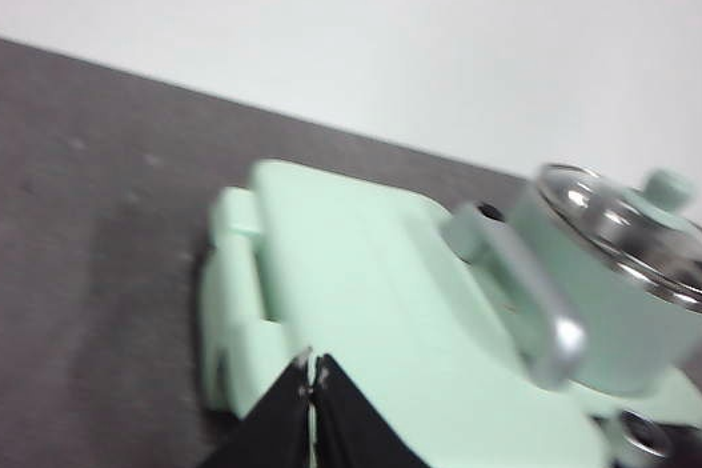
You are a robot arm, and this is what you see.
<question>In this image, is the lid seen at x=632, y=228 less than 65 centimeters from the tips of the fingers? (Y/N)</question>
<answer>Y.</answer>
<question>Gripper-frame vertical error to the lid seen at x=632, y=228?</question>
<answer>Down by 7.3 centimeters.</answer>
